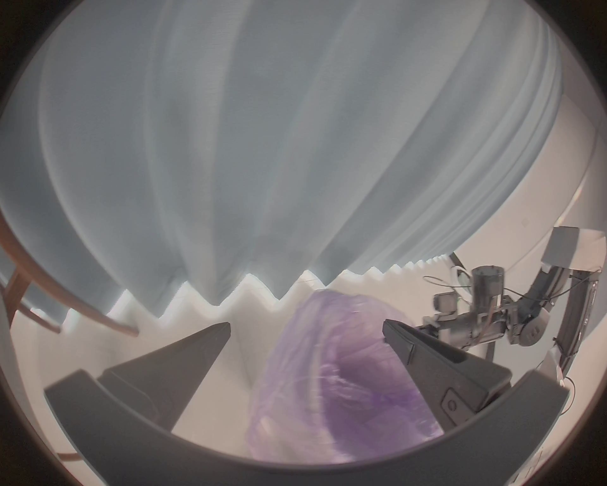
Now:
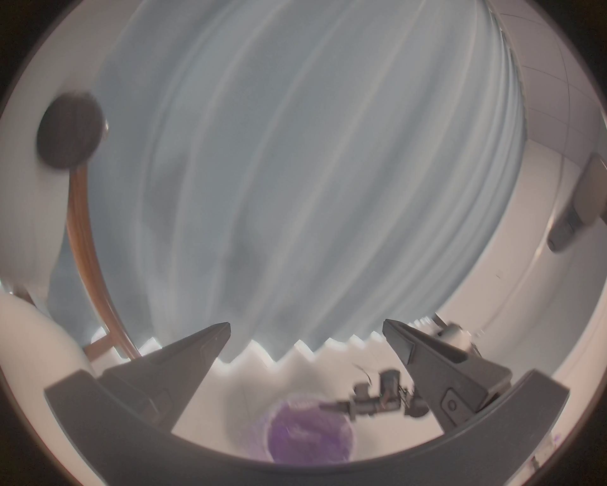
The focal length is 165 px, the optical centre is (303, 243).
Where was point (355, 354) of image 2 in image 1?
[372, 287]
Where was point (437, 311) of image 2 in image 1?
[455, 250]
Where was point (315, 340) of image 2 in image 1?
[326, 271]
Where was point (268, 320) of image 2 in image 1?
[260, 245]
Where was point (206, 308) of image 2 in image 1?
[165, 235]
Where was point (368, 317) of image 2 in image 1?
[392, 243]
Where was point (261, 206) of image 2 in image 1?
out of view
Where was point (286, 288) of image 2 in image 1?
[278, 191]
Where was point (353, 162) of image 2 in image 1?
out of view
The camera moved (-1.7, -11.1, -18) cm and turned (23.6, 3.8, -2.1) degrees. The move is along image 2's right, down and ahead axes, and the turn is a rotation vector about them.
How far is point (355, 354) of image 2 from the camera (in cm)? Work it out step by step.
Match in image 1: (372, 287)
Lens distortion: too large to triangulate
Estimated depth ≈ 81.5 cm
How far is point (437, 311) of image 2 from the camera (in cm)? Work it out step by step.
Match in image 1: (455, 250)
Lens distortion: too large to triangulate
Estimated depth ≈ 166.1 cm
